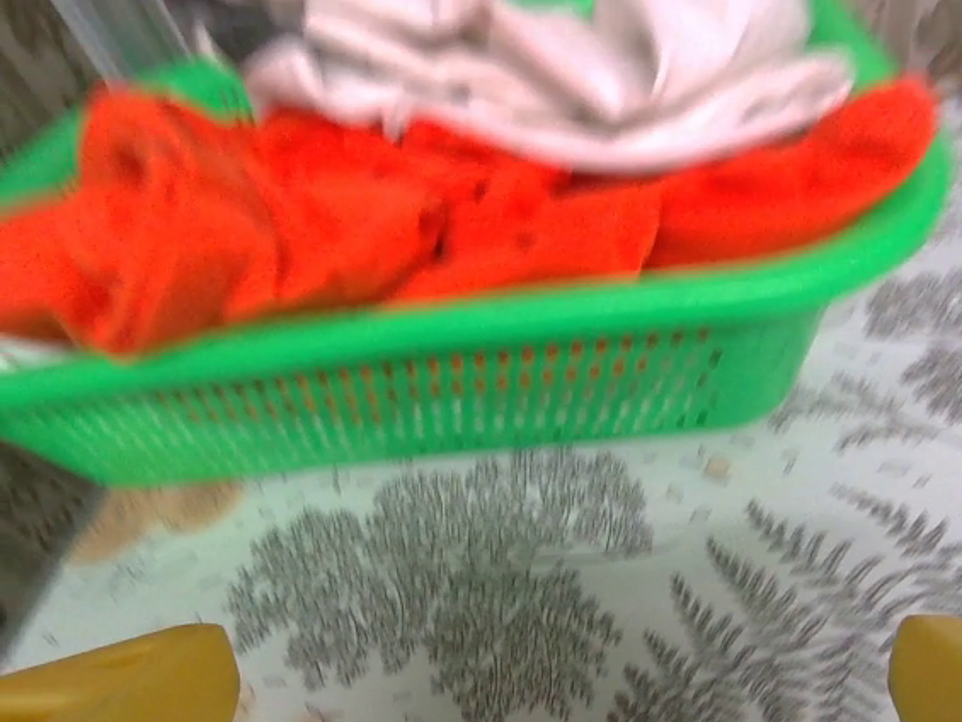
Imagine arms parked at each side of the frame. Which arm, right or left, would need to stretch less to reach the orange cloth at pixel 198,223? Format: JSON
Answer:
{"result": "left"}
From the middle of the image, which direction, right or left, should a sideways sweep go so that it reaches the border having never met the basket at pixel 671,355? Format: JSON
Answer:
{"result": "left"}
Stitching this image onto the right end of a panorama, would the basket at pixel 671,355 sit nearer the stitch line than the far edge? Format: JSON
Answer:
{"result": "no"}
